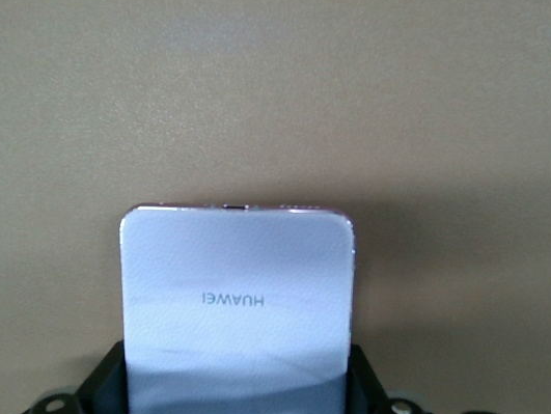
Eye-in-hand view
real distance pixel (308, 163) to pixel (22, 160): 100 millimetres.
pixel (241, 366) depth from viewpoint: 130 millimetres.
distance from camera to pixel (308, 163): 138 millimetres.
depth reading for pixel (22, 160): 138 millimetres.
pixel (44, 410) vs pixel (345, 113) nearer camera: Pixel (44, 410).
pixel (230, 302) depth estimate: 128 millimetres.
pixel (315, 231) range from camera: 121 millimetres.
